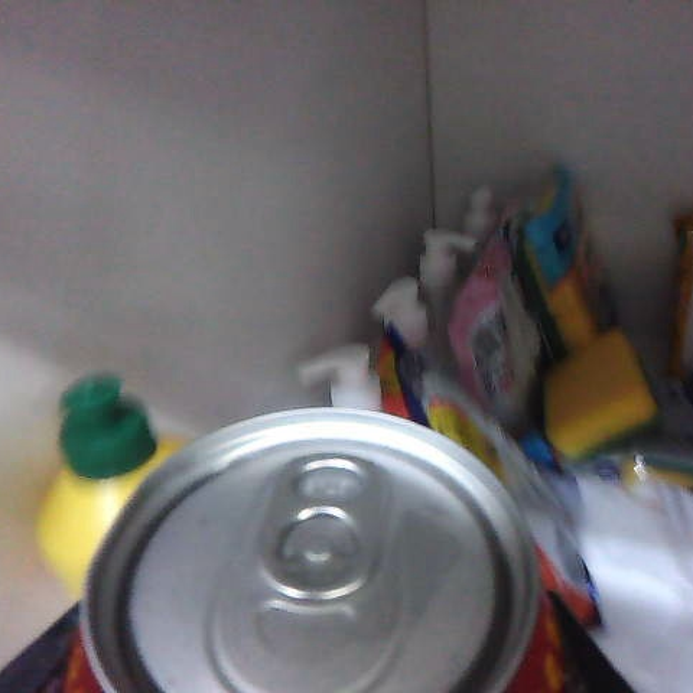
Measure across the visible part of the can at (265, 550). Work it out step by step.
Real size ≈ 5.7 cm
Edge pixels: (100, 550), (532, 550)
Size in the image = 532 − 100 = 432 px
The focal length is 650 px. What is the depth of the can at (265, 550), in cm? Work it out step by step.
Depth = focal length × real size ÷ size in the image = 650 × 5.7 ÷ 432 = 8.6 cm
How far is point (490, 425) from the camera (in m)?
0.40
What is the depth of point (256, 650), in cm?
7.8
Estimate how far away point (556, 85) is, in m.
0.57
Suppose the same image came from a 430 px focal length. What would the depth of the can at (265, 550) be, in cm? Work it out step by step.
Depth = focal length × real size ÷ size in the image = 430 × 5.7 ÷ 432 = 5.7 cm
